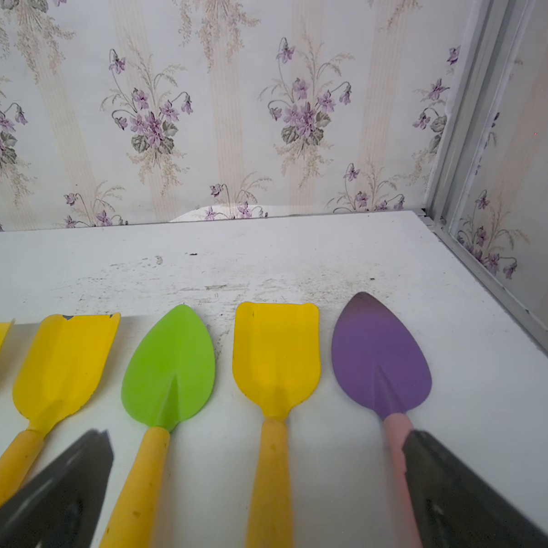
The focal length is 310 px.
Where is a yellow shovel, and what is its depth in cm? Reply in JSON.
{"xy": [62, 368], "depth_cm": 25.4}
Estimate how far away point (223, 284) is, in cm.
34.7
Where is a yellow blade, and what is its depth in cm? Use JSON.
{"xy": [276, 356], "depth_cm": 25.6}
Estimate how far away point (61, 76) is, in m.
0.425
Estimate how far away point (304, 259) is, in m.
0.380
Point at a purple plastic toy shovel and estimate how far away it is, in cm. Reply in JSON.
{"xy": [379, 362], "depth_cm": 25.6}
